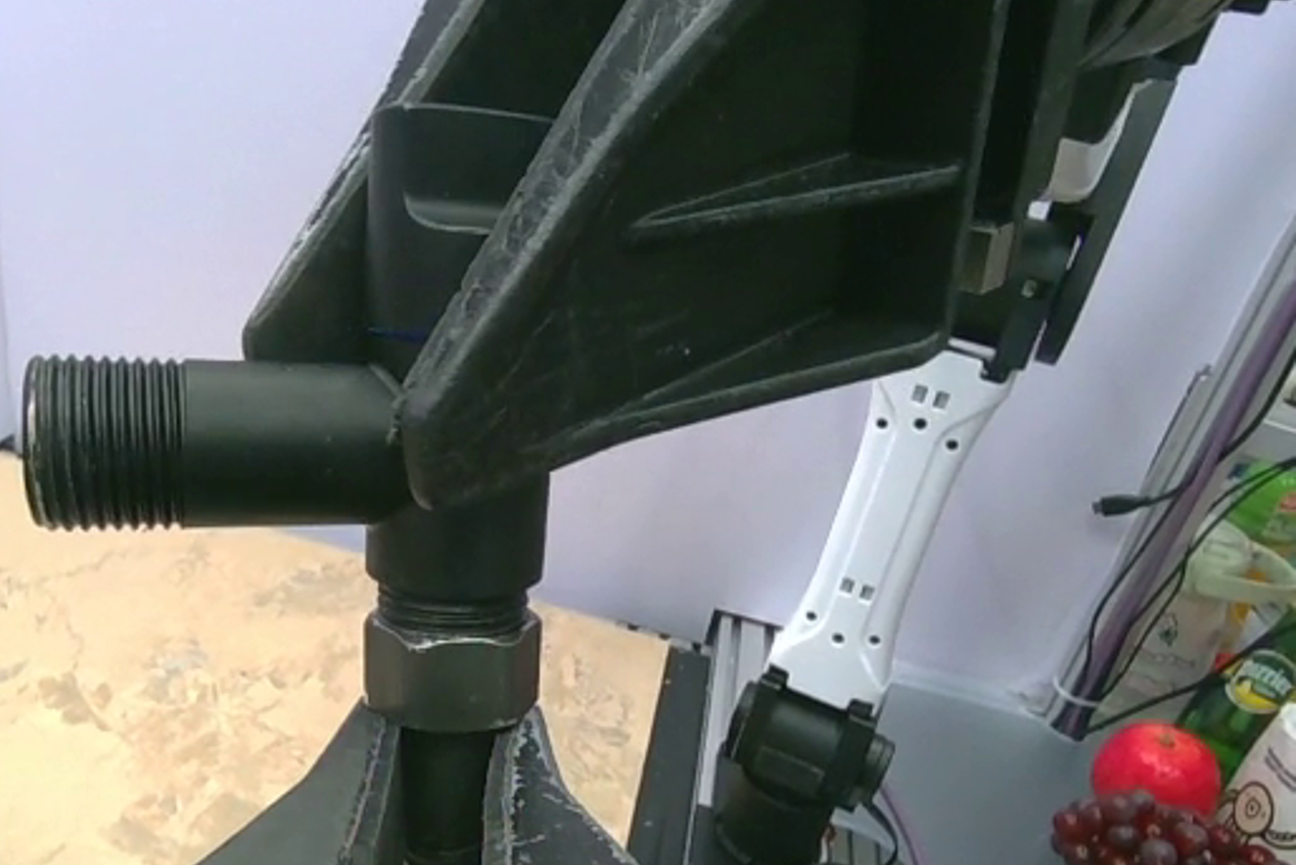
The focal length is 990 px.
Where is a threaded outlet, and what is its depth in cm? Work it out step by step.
Location: (99, 440)
Edge pixels: (102, 361), (102, 528)
Span in pixels = 528 - 361 = 167 px
Real span: about 1.9 cm
Distance from the camera = focal length * real span / span in pixels = 990 * 1.9 / 167 = 11.3 cm
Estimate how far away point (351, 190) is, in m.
0.12
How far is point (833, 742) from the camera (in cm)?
54.3
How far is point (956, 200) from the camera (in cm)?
12.4
